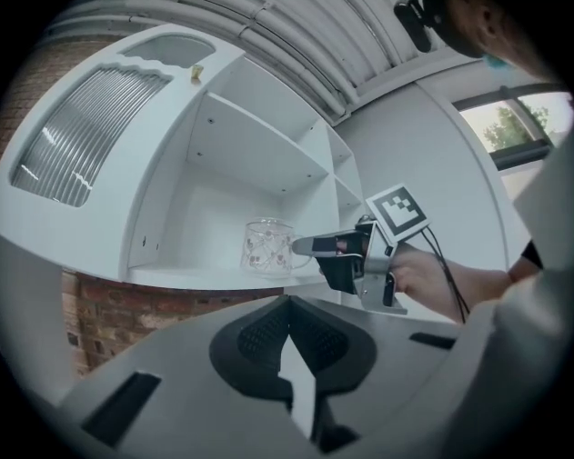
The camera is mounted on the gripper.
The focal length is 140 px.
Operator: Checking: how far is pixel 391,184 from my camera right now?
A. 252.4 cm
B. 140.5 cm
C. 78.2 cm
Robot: C.
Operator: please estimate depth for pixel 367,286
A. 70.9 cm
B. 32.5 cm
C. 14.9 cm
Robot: C.
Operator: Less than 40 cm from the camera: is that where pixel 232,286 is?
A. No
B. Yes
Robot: B.
